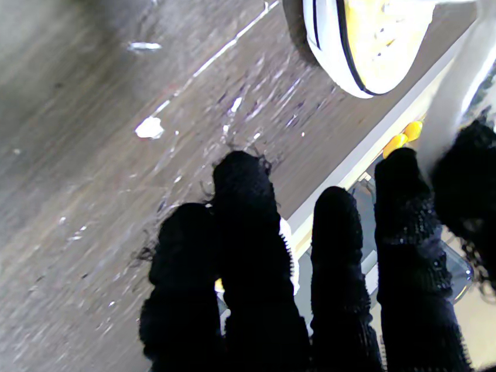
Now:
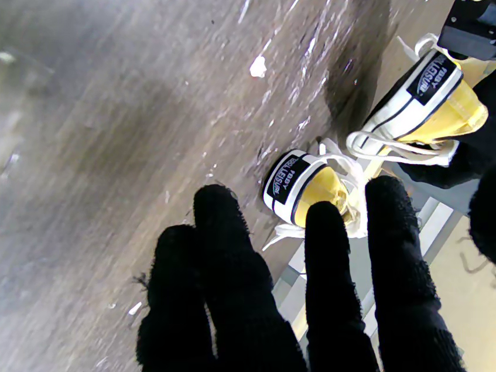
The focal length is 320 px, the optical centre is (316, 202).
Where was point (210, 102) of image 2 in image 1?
[65, 167]
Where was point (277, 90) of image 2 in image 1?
[184, 148]
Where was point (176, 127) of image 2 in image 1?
[3, 198]
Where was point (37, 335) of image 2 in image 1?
out of view
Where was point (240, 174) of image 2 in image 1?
[131, 230]
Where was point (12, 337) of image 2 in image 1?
out of view
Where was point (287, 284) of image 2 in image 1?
hidden
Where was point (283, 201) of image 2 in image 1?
hidden
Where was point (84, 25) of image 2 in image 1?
out of view
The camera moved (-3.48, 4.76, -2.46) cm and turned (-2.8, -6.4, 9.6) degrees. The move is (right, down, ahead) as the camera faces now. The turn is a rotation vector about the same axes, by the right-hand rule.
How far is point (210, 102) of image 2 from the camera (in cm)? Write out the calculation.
Match in image 1: (65, 167)
Lens distortion: small
Without the rotation = (65, 167) rotated by (2.8, 6.4, -9.6) degrees = (114, 191)
Disparity in x = 114 - 210 = -96 px
Pixels from centre = 114 - 316 = -202 px
Depth = (focal length * move right - pixels from centre * move ahead) / disparity = (320 * (-3.48) - (-202) * (-2.46)) / (-96) = (-1113.6 - 496.92) / (-96) = -1610.52 / (-96) = 16.8 cm
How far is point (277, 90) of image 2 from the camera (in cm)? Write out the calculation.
Match in image 1: (184, 148)
Lens distortion: small
Without the rotation = (184, 148) rotated by (2.8, 6.4, -9.6) degrees = (215, 154)
Disparity in y = 154 - 90 = 64 px
Pixels from centre = 154 - 202 = -48 px
Depth = (focal length * move down - pixels from centre * move ahead) / disparity = (320 * 4.76 - (-48) * (-2.46)) / 64 = (1523.2 - 118.08) / 64 = 1405.12 / 64 = 22.0 cm
